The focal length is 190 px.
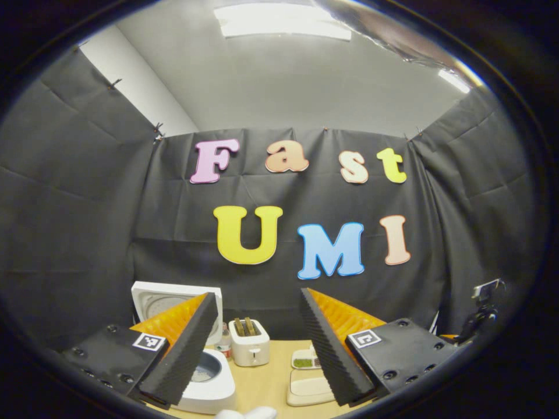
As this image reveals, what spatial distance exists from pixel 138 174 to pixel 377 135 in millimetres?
1728

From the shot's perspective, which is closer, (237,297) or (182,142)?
(237,297)

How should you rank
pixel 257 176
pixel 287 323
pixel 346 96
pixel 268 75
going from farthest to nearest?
1. pixel 346 96
2. pixel 268 75
3. pixel 257 176
4. pixel 287 323

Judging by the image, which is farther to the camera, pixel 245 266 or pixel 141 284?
pixel 245 266

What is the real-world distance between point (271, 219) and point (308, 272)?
0.366 metres

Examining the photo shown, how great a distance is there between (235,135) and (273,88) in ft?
5.131

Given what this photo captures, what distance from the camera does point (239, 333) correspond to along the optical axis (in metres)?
0.541

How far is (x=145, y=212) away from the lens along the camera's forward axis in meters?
0.943

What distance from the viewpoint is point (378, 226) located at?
0.943 m

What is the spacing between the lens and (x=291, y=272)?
35.24 inches

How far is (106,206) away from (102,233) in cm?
17.2

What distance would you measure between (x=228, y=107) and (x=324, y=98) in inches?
56.89

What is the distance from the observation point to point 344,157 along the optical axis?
1093 mm

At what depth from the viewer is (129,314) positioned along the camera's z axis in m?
0.648

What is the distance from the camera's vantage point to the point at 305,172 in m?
1.069

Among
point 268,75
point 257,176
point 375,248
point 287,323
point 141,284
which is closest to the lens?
point 141,284

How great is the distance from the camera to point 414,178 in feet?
3.281

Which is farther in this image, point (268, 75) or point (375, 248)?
point (268, 75)

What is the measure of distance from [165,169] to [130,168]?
0.828ft

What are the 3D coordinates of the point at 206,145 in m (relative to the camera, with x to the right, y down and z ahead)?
(-0.493, -0.509, 1.144)

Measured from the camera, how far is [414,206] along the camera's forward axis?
94.2 centimetres

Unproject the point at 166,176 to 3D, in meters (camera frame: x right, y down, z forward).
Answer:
(-0.732, -0.250, 1.044)

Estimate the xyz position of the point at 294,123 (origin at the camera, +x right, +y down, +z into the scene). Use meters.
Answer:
(0.277, -1.585, 2.723)
